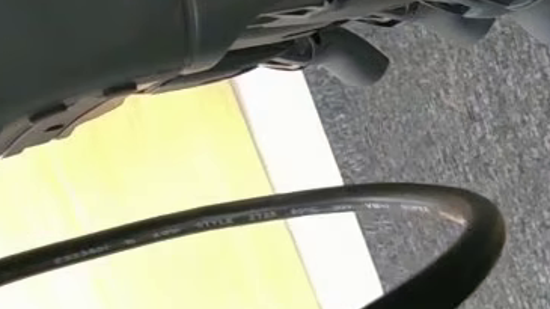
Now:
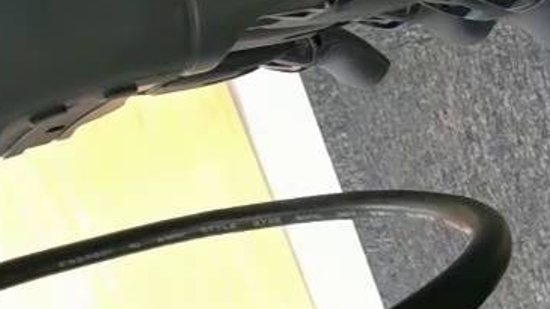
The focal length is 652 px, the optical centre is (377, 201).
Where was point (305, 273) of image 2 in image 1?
[306, 262]
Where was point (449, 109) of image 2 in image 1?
[451, 89]
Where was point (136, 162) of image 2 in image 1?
[131, 144]
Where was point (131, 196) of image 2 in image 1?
[127, 179]
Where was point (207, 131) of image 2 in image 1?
[202, 113]
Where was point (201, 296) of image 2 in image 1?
[198, 279]
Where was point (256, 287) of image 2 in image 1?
[254, 270]
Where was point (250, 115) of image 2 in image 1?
[247, 96]
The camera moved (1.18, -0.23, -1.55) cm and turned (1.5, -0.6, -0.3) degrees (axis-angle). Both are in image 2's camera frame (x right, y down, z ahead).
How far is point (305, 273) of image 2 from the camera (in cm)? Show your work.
Same point in image 1: (306, 262)
Lens distortion: small
With the camera's turn undone = (306, 262) rotated by (-1.5, 0.6, 0.3) degrees = (312, 279)
Disparity in x = 312 − 305 = 7 px, too small to triangulate
Depth ≈ 147.2 cm
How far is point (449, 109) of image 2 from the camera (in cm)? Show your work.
Same point in image 1: (451, 89)
Lens distortion: small
With the camera's turn undone = (451, 89) rotated by (-1.5, 0.6, 0.3) degrees = (458, 107)
Disparity in x = 458 − 449 = 9 px, too small to triangulate
Depth ≈ 101.7 cm
